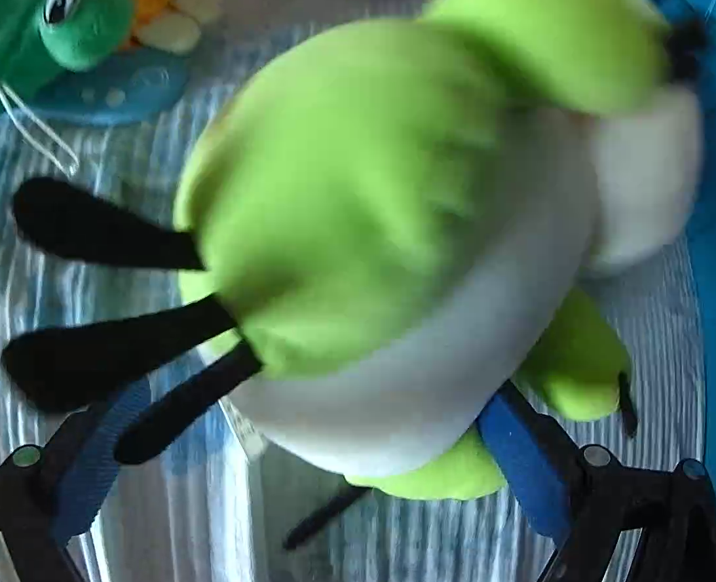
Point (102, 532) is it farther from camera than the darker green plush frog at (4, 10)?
yes
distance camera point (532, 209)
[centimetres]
approximately 7.8 cm
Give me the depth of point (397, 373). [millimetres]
approximately 79 mm
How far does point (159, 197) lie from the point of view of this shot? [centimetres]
approximately 14.6 cm
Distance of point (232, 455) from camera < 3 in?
no
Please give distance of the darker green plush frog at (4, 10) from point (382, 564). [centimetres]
approximately 24.7 cm
